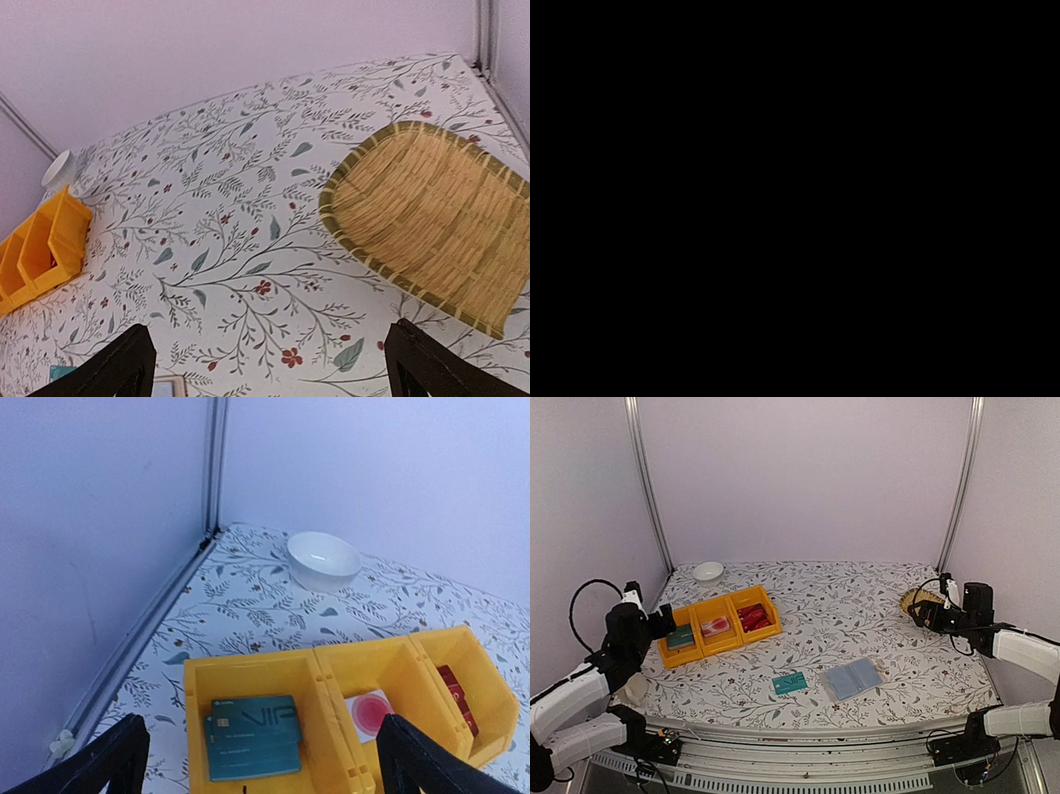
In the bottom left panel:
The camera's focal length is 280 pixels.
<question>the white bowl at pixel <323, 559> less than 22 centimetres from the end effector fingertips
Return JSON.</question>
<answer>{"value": false}</answer>
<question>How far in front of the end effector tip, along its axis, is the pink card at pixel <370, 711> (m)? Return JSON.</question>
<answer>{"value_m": 0.13}</answer>
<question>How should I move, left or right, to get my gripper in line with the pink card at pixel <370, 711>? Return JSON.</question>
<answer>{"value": "right"}</answer>
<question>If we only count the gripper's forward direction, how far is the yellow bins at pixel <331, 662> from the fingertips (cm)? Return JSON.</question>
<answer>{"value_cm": 15}</answer>
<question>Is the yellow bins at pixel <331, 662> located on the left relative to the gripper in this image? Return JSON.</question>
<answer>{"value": false}</answer>
